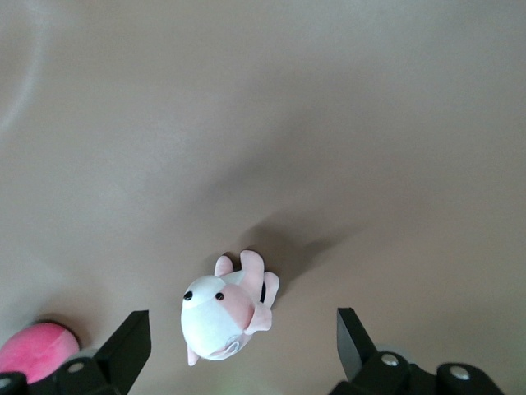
Where does the pink toy at pixel (225, 309) sit laterally compared with the fingertips, in cm?

Left by 4 centimeters

How much approach distance remains between the fingertips and the pink toy at pixel (225, 309), in cm?

24 centimeters

